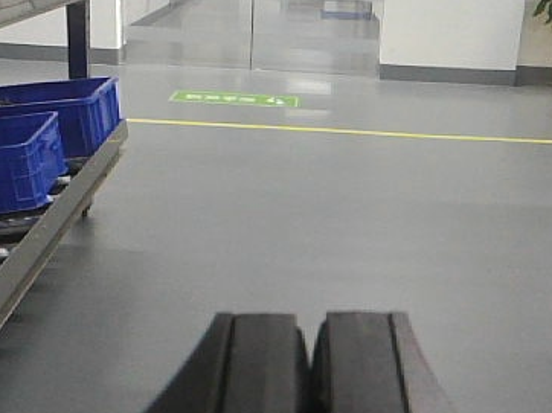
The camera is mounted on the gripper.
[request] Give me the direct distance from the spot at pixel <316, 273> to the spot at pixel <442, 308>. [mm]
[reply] 391
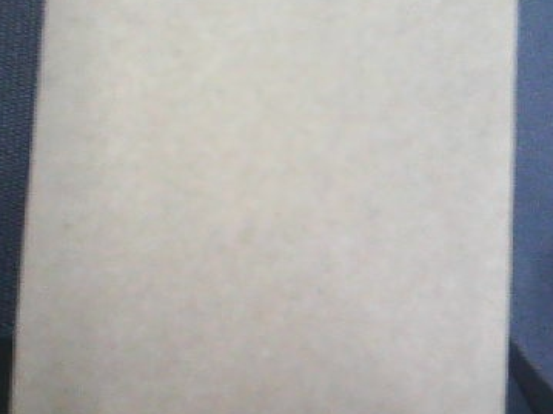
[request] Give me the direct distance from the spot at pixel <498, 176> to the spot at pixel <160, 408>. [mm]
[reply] 40
